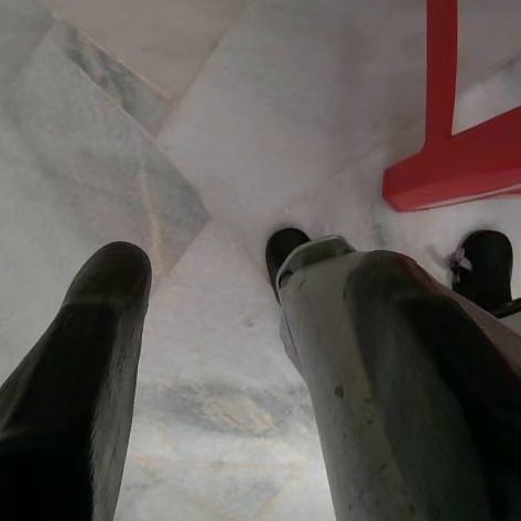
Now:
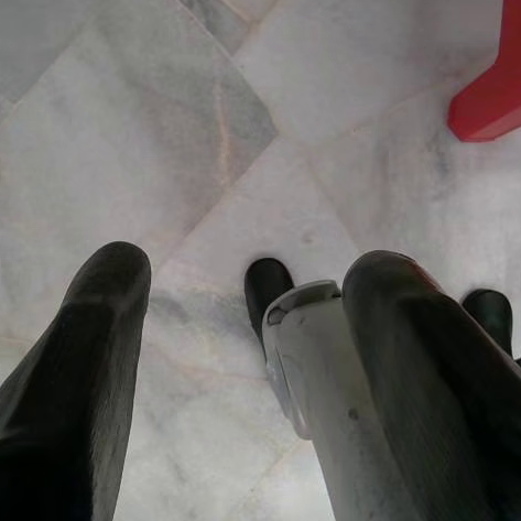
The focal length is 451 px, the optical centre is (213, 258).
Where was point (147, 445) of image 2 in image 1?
out of view
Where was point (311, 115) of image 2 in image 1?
[243, 195]
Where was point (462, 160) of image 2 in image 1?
[398, 231]
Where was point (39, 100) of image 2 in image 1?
out of view
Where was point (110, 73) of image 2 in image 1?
[24, 164]
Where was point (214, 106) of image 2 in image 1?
[140, 193]
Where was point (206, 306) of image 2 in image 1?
[153, 398]
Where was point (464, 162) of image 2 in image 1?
[401, 233]
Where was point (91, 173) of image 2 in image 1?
[17, 272]
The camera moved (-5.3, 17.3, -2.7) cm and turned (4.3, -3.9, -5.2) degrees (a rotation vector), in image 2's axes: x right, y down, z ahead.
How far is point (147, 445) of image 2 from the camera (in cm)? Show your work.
Match in image 1: out of view, so can't triangulate
Estimated depth ≈ 67.5 cm
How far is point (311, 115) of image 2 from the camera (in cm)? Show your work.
Match in image 1: (243, 195)
Lens distortion: small
Corrected for the turn = (243, 195) rotated by (-4.3, 3.9, 5.2) degrees = (278, 233)
Shift in y = 233 − 115 = 118 px
Pixels from centre = 233 − 258 = -25 px
Depth = (focal length × move down − pixels from centre × move ahead) / shift = (451 × 17.3 − (-25) × (-2.7)) / 118 = (7802.3 − 67.5) / 118 = 7734.8 / 118 = 65.5 cm
